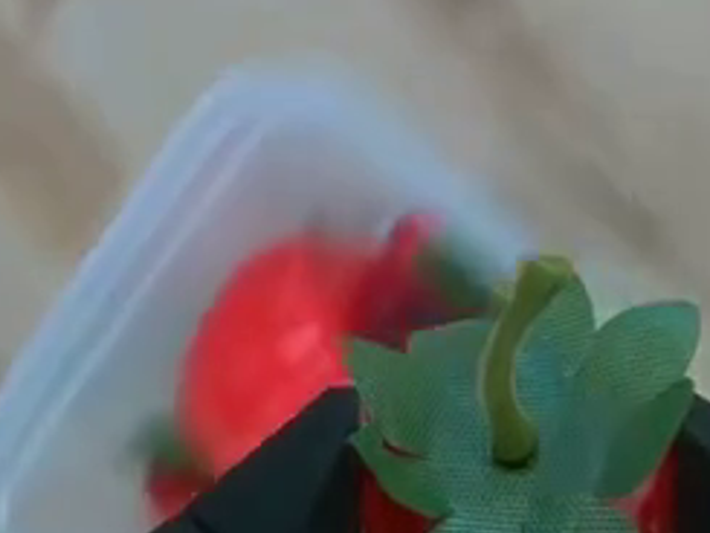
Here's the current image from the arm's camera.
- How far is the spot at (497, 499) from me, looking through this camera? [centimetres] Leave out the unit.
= 8.6
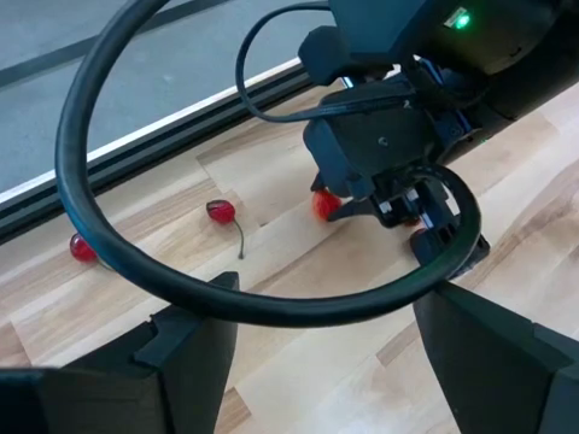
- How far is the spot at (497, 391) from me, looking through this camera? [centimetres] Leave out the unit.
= 6.9
